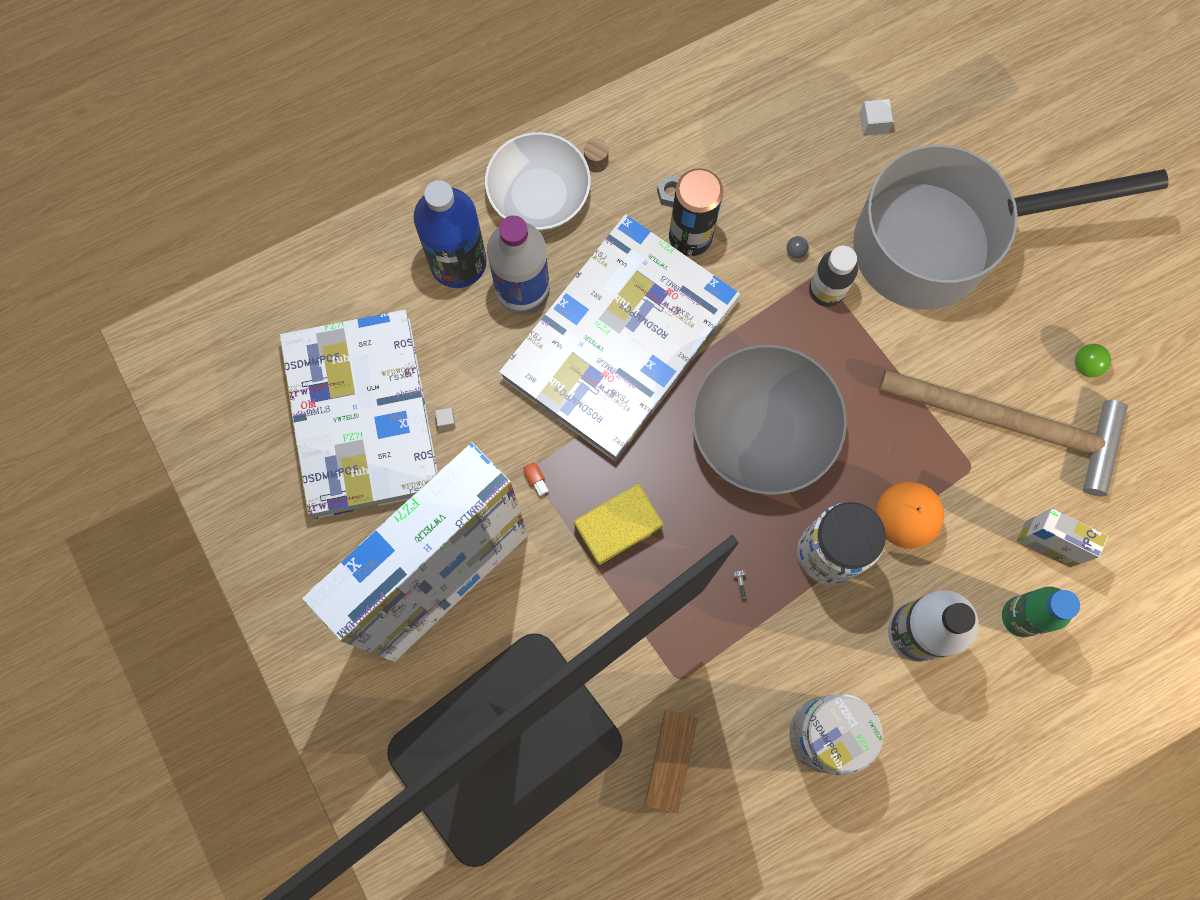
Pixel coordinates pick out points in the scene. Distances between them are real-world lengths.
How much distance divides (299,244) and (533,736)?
2.131ft

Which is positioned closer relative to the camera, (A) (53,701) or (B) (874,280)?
(B) (874,280)

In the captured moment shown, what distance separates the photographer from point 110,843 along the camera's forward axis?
6.862 feet

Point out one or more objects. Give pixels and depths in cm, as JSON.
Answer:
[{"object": "bowl", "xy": [538, 179], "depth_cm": 148.5}, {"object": "cube", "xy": [445, 418], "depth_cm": 139.9}]

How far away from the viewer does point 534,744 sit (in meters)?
1.324

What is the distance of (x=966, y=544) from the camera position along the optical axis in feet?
4.552

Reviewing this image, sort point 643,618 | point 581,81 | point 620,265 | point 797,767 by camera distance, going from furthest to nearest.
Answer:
point 581,81
point 620,265
point 797,767
point 643,618

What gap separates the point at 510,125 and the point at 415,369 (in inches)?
45.35

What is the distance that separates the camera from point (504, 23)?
8.079 ft

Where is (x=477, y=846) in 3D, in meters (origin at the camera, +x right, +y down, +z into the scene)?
(-0.131, 0.425, 1.299)

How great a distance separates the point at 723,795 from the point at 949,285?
0.622 metres

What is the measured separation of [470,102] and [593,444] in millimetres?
1248

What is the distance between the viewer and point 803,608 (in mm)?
1370

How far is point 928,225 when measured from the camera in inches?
58.03

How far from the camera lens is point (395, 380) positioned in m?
1.397

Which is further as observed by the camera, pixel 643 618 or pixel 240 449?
pixel 240 449

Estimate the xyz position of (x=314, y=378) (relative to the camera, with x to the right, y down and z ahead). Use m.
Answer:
(-0.329, -0.082, 1.397)

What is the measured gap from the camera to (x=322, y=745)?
1.332m
